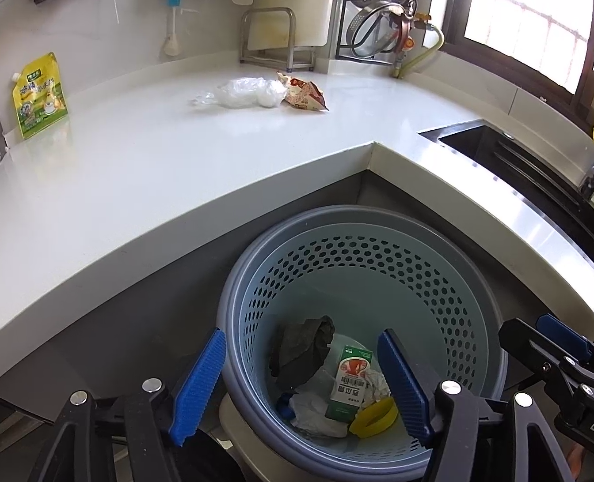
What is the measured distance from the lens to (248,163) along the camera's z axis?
0.712 ft

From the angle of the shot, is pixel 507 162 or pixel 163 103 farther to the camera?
pixel 507 162

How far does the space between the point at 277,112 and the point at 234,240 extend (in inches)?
7.32

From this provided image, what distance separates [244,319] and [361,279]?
0.183 m

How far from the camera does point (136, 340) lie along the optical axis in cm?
19.8

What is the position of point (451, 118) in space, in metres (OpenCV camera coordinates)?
(0.308, -0.256, 0.443)

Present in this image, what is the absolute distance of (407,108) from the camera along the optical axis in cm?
41.6

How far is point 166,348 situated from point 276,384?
153mm

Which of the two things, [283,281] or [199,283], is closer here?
[199,283]

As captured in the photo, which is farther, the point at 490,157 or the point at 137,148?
the point at 490,157

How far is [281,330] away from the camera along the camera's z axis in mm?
344

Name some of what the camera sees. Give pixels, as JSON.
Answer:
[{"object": "clear plastic bag", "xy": [249, 92]}]

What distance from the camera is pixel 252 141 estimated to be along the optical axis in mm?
248

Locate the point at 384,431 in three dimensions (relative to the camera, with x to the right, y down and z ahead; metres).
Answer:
(0.122, 0.263, 0.294)

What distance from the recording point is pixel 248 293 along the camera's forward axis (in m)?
0.232

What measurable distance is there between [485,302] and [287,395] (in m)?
0.297

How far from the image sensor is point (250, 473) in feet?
1.005

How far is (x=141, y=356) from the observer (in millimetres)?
210
